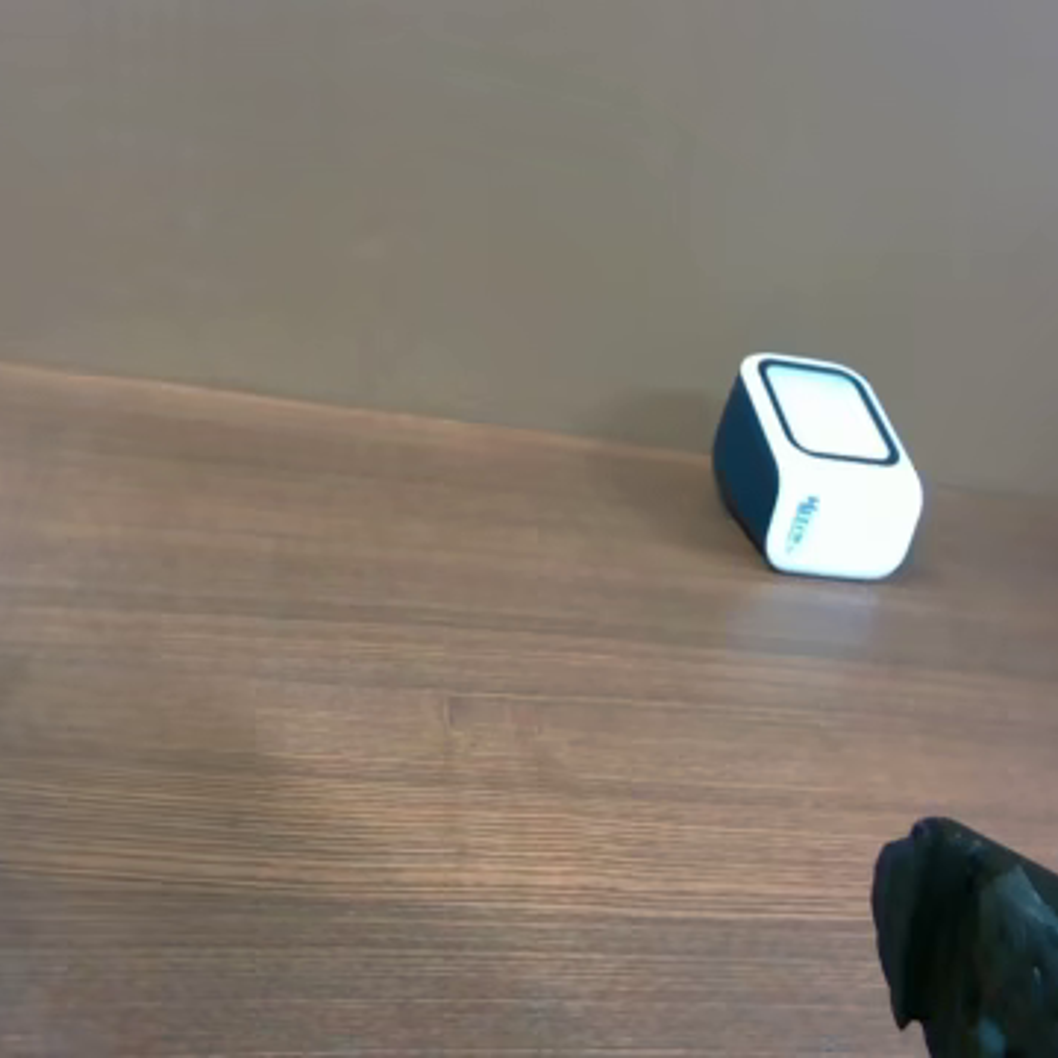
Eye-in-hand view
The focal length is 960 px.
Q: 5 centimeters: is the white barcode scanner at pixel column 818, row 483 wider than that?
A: Yes.
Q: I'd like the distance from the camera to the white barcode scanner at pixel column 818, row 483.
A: 51.5 centimeters.
